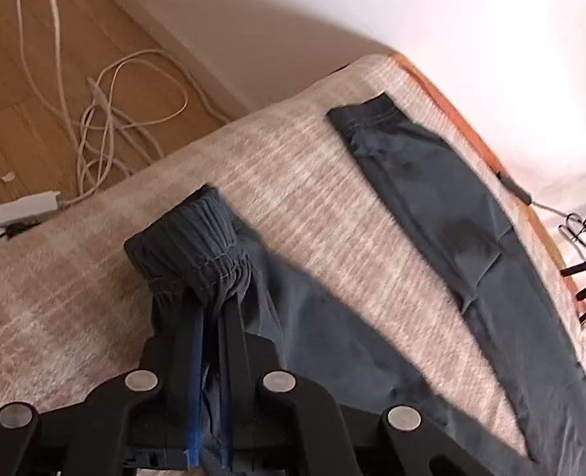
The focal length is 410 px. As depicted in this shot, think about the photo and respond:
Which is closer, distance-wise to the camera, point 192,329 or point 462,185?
point 192,329

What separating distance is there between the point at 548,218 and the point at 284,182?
22.01 inches

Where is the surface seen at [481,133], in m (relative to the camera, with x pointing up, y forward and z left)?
(0.155, 0.586, -0.312)

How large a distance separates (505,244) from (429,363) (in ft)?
0.649

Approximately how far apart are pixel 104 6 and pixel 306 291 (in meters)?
0.858

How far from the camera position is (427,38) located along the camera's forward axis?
1.780 feet

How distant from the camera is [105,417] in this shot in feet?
0.208

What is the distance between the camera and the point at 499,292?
344mm

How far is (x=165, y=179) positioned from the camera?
215 mm

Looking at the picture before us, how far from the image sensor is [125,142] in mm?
617

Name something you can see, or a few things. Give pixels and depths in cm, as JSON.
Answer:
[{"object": "beige checked blanket", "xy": [52, 319], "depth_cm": 14.6}, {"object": "power strip", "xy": [12, 214], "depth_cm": 39.2}]

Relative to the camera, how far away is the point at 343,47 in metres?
0.616

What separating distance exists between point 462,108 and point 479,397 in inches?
17.94

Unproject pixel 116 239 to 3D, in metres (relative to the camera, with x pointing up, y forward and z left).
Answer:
(-0.002, 0.180, 0.084)

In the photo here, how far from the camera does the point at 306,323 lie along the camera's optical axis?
0.209 m

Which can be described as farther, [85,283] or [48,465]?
[85,283]

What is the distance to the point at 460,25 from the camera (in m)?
0.506

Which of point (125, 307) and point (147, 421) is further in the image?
point (125, 307)
